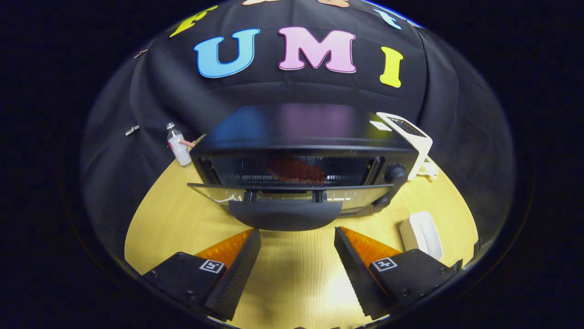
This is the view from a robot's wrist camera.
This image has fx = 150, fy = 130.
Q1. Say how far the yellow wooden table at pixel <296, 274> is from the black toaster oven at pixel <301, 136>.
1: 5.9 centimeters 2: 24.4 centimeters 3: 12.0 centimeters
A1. 2: 24.4 centimeters

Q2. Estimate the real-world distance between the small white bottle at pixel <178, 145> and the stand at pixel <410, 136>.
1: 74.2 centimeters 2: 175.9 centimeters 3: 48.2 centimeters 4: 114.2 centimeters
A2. 1: 74.2 centimeters

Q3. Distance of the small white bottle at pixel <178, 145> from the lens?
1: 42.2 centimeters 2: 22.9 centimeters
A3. 1: 42.2 centimeters

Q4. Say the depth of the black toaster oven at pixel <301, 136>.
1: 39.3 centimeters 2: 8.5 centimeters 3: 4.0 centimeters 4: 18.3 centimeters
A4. 4: 18.3 centimeters

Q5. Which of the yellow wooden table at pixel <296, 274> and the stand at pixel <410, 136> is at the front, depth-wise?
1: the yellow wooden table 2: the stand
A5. 1: the yellow wooden table

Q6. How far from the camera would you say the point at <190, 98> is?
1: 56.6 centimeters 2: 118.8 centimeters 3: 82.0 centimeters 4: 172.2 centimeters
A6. 1: 56.6 centimeters

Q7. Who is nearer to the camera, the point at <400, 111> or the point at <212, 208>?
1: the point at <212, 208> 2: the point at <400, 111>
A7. 1: the point at <212, 208>

